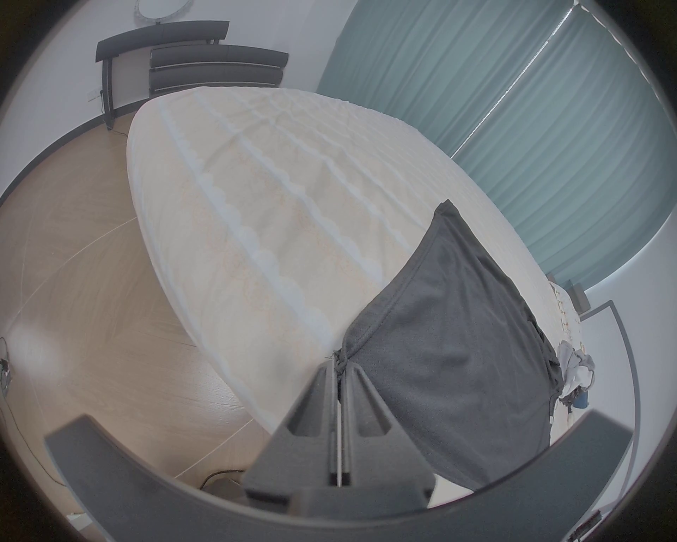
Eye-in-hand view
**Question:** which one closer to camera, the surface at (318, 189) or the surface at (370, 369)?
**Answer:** the surface at (370, 369)

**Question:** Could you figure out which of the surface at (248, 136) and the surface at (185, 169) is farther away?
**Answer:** the surface at (248, 136)

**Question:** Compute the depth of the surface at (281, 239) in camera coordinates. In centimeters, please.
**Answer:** 14.7 cm

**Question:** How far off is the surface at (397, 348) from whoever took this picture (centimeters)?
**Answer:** 12.6 cm

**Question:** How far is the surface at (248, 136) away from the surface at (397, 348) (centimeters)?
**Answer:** 30.3 cm

